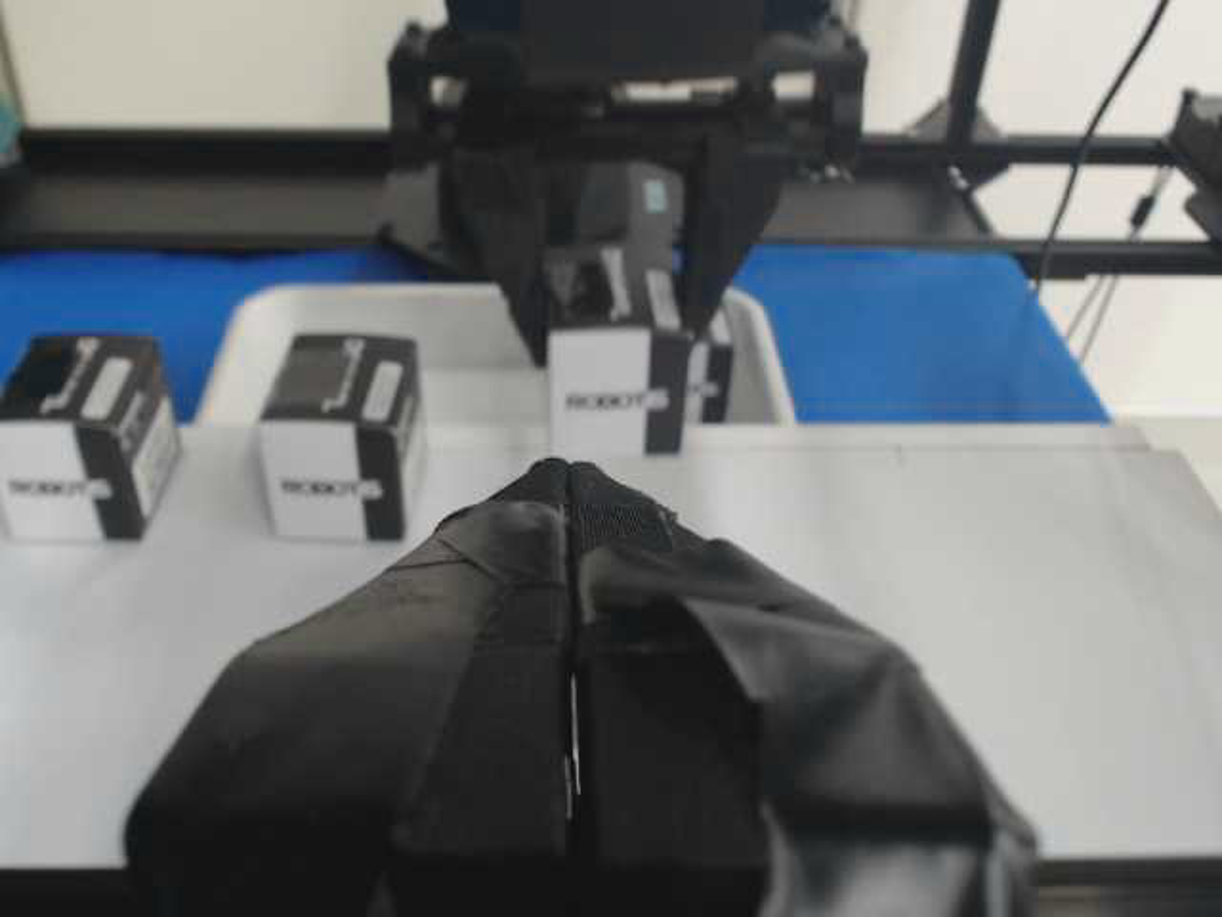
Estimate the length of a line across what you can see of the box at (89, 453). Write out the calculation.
Real size ≈ 7.5 cm
Endpoints: (89, 337), (89, 539)
Size in the image = 539 − 337 = 202 px
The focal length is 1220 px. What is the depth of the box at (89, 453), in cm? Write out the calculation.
Distance from the camera = focal length × real size ÷ size in the image = 1220 × 7.5 ÷ 202 = 45.3 cm
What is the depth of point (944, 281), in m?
0.76
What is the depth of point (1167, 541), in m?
0.46
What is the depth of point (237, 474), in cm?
47.8
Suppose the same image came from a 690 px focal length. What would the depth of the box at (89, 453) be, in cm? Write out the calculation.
Distance from the camera = focal length × real size ÷ size in the image = 690 × 7.5 ÷ 202 = 25.6 cm
